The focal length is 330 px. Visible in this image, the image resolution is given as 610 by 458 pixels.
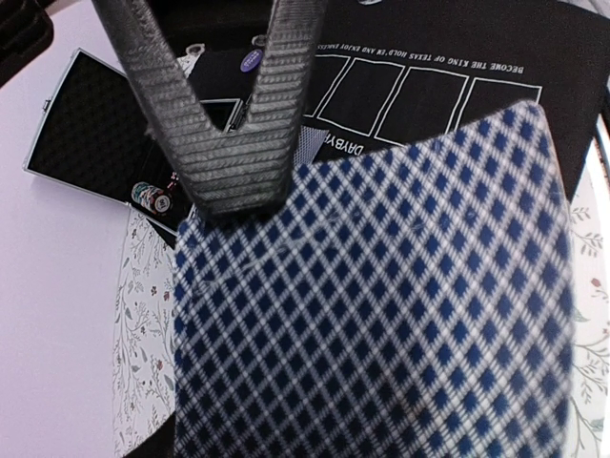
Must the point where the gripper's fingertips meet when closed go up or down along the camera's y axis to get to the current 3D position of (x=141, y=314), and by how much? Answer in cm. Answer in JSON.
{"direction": "down", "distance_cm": 9.6}

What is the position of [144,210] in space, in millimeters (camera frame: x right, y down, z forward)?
(-257, -23, 486)

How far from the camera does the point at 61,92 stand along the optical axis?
0.367m

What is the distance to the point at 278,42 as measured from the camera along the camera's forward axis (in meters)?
0.055

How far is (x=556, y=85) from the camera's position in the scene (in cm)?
20.3

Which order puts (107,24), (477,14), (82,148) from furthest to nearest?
(82,148), (477,14), (107,24)

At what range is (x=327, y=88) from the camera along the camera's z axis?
369 mm

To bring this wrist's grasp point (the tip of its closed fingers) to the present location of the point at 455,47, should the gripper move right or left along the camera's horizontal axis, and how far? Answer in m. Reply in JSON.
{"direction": "right", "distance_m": 0.160}

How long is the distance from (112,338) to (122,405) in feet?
0.427

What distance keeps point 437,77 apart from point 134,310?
556 mm

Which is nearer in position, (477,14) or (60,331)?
(477,14)

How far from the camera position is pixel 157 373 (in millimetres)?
421

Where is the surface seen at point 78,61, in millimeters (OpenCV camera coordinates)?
(-341, -249, 371)

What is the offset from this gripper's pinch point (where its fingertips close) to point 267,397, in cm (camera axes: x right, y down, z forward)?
(-0.6, -2.4, -4.6)

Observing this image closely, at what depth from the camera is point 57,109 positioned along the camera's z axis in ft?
1.218

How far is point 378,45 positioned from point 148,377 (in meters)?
0.572

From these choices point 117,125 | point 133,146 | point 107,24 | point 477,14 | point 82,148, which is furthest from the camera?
point 133,146

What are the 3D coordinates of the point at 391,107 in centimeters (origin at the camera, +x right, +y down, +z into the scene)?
(9.2, -12.2, 31.4)

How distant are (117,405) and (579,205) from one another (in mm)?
717

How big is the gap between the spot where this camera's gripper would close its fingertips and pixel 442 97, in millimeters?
290

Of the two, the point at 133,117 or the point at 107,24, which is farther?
the point at 133,117

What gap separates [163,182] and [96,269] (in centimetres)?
21.5

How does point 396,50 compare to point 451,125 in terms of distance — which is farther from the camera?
point 396,50

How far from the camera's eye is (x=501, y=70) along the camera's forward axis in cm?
24.2

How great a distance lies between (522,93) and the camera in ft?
0.738

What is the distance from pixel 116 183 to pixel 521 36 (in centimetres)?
60.8

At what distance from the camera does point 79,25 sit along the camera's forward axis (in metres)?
0.484
